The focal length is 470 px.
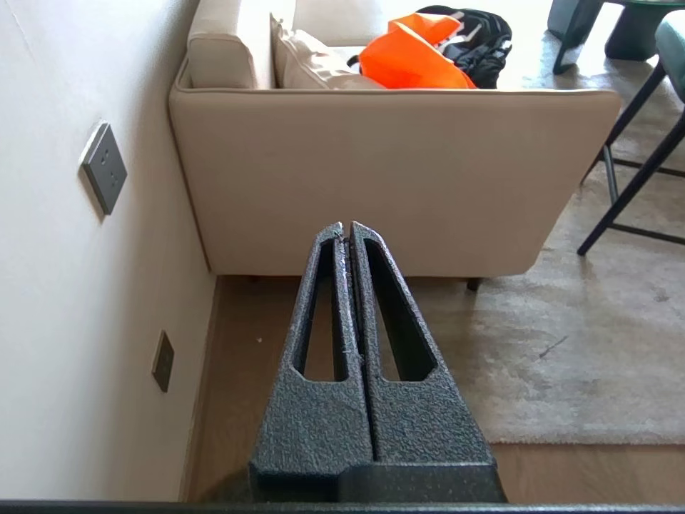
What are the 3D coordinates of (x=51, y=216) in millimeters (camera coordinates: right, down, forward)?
(-294, -41, 447)

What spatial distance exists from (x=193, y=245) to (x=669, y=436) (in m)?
1.215

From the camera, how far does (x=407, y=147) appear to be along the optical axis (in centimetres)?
92.6

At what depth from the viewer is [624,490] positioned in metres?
1.078

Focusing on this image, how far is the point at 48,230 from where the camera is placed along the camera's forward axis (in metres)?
0.444

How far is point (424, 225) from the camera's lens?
1098 millimetres

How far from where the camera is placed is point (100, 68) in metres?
0.553

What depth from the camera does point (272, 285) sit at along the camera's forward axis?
1382mm

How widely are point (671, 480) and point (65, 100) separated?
4.555 ft

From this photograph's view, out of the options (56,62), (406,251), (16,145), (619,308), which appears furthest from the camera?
(619,308)

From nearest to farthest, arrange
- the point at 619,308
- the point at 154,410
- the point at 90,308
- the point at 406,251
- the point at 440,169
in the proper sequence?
the point at 90,308 < the point at 154,410 < the point at 440,169 < the point at 406,251 < the point at 619,308

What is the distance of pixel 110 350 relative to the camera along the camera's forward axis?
0.587 meters

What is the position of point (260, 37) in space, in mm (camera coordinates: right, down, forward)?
(-171, -451, 951)

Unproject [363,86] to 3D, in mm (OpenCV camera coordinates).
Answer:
(42, -362, 998)

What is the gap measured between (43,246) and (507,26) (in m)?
1.373

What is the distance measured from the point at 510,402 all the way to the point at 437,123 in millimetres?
726

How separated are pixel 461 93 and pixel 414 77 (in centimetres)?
15.3

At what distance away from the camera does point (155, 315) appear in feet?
2.502

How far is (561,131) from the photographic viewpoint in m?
0.919

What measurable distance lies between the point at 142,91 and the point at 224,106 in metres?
0.164

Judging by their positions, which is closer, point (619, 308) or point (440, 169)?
point (440, 169)

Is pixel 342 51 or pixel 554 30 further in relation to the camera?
pixel 554 30

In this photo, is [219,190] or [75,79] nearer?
[75,79]
